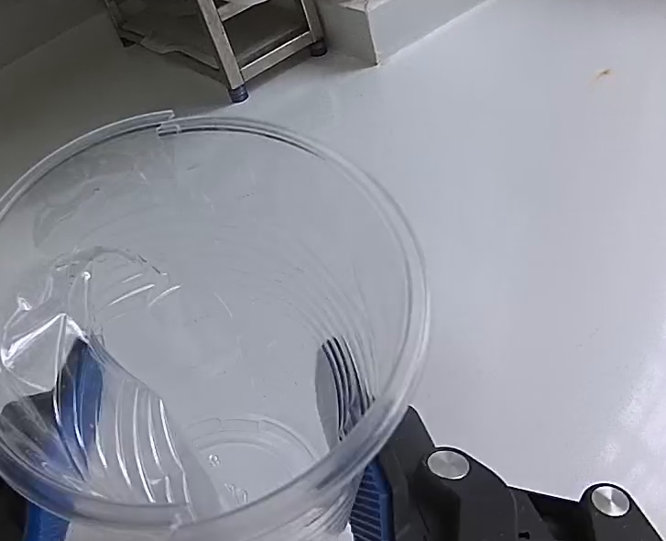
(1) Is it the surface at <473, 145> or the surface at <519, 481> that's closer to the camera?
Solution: the surface at <519, 481>
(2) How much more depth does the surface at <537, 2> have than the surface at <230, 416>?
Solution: approximately 0.229 m
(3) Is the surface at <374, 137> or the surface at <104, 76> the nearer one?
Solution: the surface at <374, 137>
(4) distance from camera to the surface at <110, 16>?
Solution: approximately 0.464 m
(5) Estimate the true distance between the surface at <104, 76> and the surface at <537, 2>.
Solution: approximately 0.368 m
